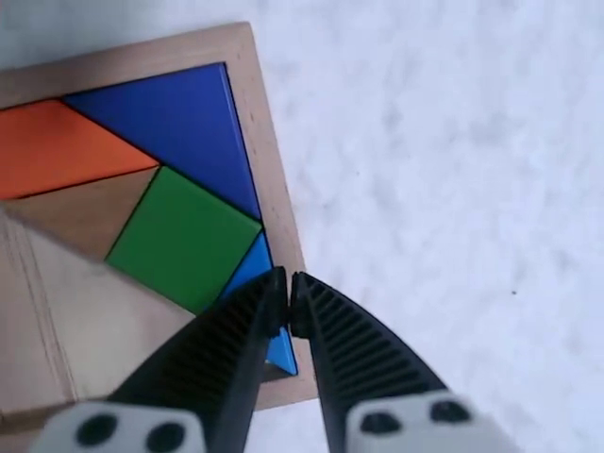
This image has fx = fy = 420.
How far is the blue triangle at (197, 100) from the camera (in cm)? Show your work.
Real span ≈ 3.5 cm
Edge pixels: (161, 161), (220, 63)
Apparent span = √((220 - 161)² + (161 - 63)²) = 114 px
Depth = focal length · real span / apparent span = 420 · 3.5 / 114 = 12.9 cm
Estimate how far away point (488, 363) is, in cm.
15.3
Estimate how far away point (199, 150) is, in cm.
13.3
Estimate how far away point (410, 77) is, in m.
0.14
